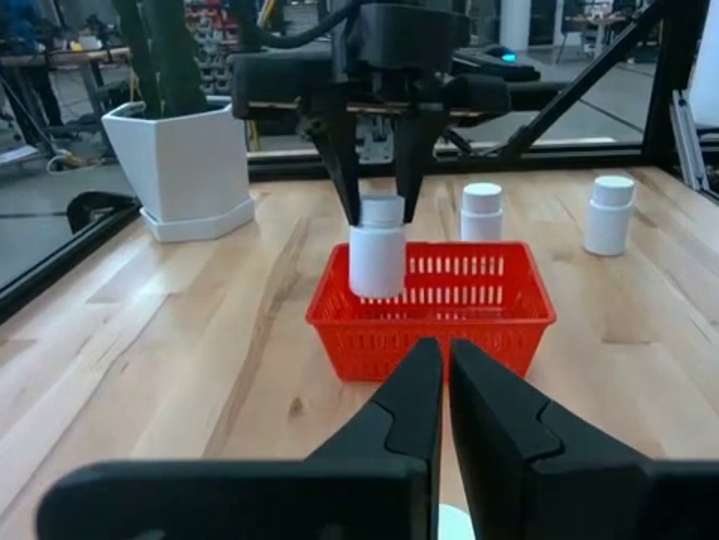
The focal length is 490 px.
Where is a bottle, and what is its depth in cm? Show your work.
Pixel: (378, 239)
Opposite edges: (377, 195), (377, 297)
Apparent size = 297 - 195 = 102 px
Physical size ≈ 7.1 cm
Depth = focal length · physical size / apparent size = 490 · 7.1 / 102 = 34.1 cm
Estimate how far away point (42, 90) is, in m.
3.339
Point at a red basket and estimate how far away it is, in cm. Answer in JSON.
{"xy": [475, 299], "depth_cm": 40.3}
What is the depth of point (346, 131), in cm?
30.7
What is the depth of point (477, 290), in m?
0.401
